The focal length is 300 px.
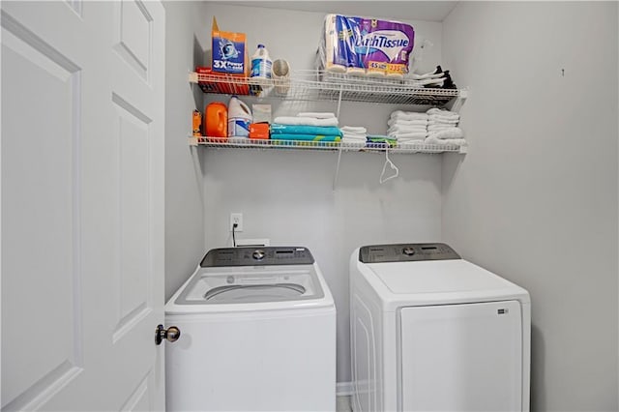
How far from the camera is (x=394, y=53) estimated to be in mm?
1823

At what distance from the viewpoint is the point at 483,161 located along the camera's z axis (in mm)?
1783

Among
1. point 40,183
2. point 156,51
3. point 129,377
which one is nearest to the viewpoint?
point 40,183

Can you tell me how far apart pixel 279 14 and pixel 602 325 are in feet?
8.03

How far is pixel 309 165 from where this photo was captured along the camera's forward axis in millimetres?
2148

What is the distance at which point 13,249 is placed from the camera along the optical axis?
46 centimetres

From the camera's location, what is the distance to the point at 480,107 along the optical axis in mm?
1802

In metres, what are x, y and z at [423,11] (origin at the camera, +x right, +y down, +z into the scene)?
(0.82, -1.40, 2.12)

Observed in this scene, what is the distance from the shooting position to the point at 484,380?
127 cm

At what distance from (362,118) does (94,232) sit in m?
1.90

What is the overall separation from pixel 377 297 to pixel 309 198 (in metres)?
1.00

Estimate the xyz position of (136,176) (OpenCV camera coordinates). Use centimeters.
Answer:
(-52, -9, 89)

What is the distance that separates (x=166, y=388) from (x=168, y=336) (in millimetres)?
284

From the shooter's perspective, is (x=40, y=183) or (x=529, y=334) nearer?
(x=40, y=183)

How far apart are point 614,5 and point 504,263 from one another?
1173mm

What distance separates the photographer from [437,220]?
229 cm

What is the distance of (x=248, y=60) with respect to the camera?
1.83 m

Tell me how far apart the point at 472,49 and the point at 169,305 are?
2.23 m

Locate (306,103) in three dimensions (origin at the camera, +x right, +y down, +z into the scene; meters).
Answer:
(-0.02, -0.74, 2.14)

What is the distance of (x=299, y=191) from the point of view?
215 cm

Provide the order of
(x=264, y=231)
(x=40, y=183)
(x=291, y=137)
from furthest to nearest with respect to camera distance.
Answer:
1. (x=264, y=231)
2. (x=291, y=137)
3. (x=40, y=183)

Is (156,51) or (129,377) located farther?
(156,51)
